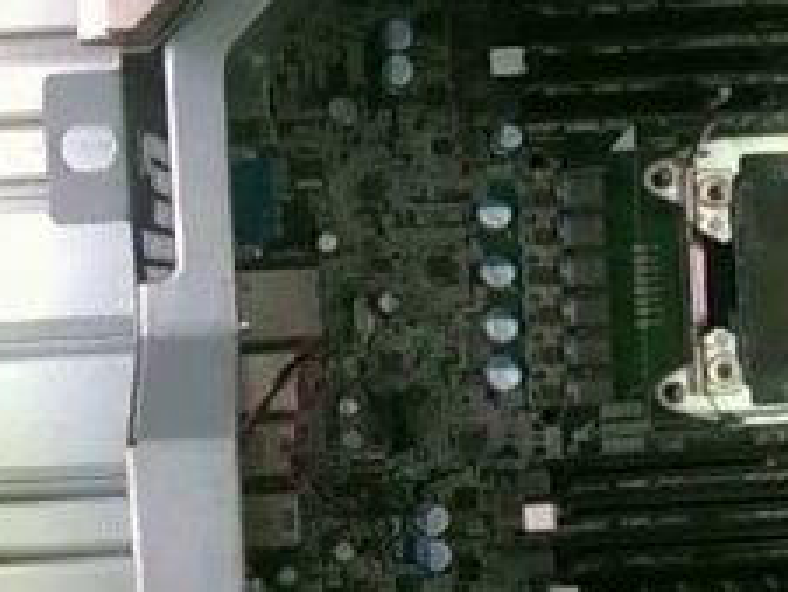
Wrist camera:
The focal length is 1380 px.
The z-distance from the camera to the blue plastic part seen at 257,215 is 35.1 cm.
